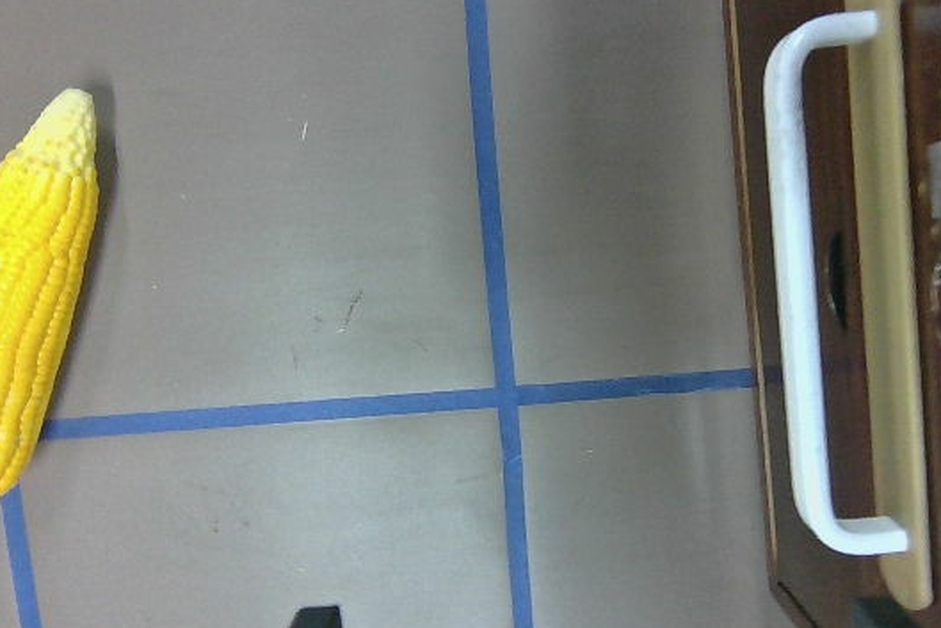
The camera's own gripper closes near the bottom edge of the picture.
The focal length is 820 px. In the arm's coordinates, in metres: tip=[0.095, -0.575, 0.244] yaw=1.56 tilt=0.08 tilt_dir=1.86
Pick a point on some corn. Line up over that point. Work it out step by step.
Corn: pixel (16, 276)
Spot straight below the gripper: (516, 395)
Error right in the picture ~ -0.211 m
Error up in the picture ~ 0.065 m
Picture right, in the arm's axes = (cos(yaw), sin(yaw)) = (cos(1.56), sin(1.56)) = (0.011, 1.000)
Picture up, in the arm's axes = (-sin(yaw), cos(yaw)) = (-1.000, 0.011)
Move = error right * picture right + error up * picture up = -0.211 * (0.011, 1.000) + 0.065 * (-1.000, 0.011) = (-0.067, -0.210) m
Goal = tip + move = (0.095, -0.575) + (-0.067, -0.210) = (0.028, -0.785) m
Distance to move = sqrt((-0.067)**2 + (-0.210)**2) = 0.220 m
Lined up before moving (within 0.02 m)? 0.220 >= 0.02, so no
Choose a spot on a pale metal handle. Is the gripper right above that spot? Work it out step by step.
Pale metal handle: pixel (874, 534)
Spot straight below the gripper: (516, 395)
Error right in the picture ~ 0.100 m
Error up in the picture ~ -0.019 m
Picture right, in the arm's axes = (cos(yaw), sin(yaw)) = (cos(1.56), sin(1.56)) = (0.011, 1.000)
Picture up, in the arm's axes = (-sin(yaw), cos(yaw)) = (-1.000, 0.011)
Move = error right * picture right + error up * picture up = 0.100 * (0.011, 1.000) + (-0.019) * (-1.000, 0.011) = (0.020, 0.100) m
Goal = tip + move = (0.095, -0.575) + (0.020, 0.100) = (0.115, -0.475) m
Distance to move = sqrt(0.020**2 + 0.100**2) = 0.102 m
Lined up (within 0.02 m)? 0.102 >= 0.02, so no
